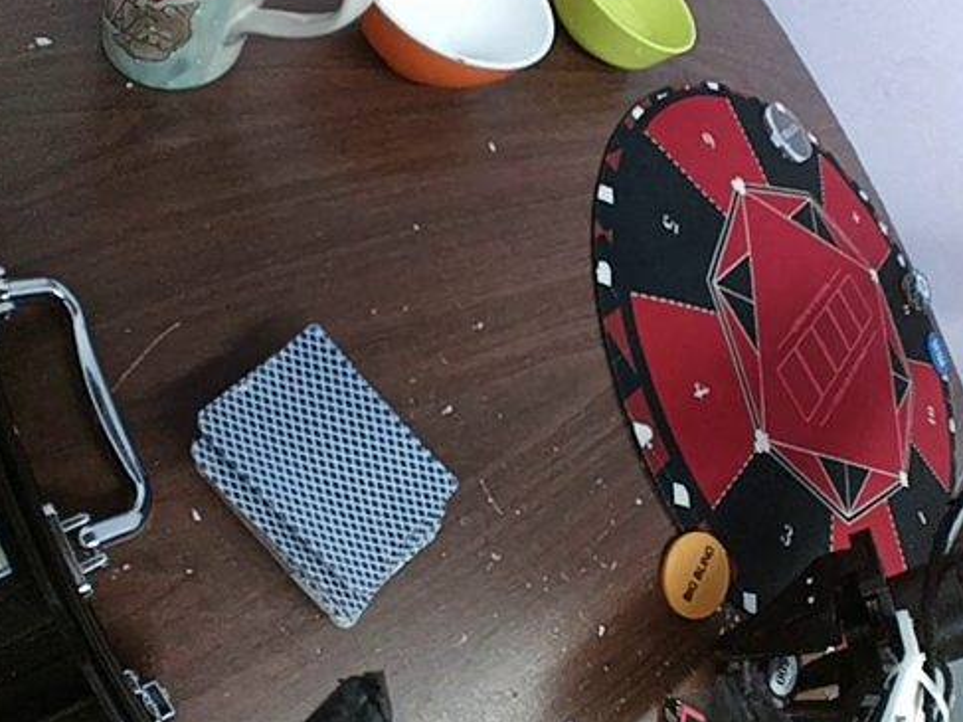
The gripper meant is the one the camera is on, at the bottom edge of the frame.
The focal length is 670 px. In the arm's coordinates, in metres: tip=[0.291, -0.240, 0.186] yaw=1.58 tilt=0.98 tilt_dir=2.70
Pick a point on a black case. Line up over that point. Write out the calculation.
Black case: at (12, 669)
Going straight down, the gripper lands at: (302, 655)
Error right in the image: about -0.109 m
Error up in the image: about -0.020 m
Image right, in the arm's axes = (cos(yaw), sin(yaw)) = (cos(1.58), sin(1.58)) = (-0.009, 1.000)
Image up, in the arm's axes = (-sin(yaw), cos(yaw)) = (-1.000, -0.009)
Move = error right * image right + error up * image up = -0.109 * (-0.009, 1.000) + (-0.020) * (-1.000, -0.009) = (0.021, -0.109) m
Goal = tip + move = (0.291, -0.240) + (0.021, -0.109) = (0.312, -0.349) m
Distance to move = sqrt(0.021^2 + (-0.109)^2) = 0.111 m
Lined up already (within 0.02 m)? 0.111 >= 0.02, so no
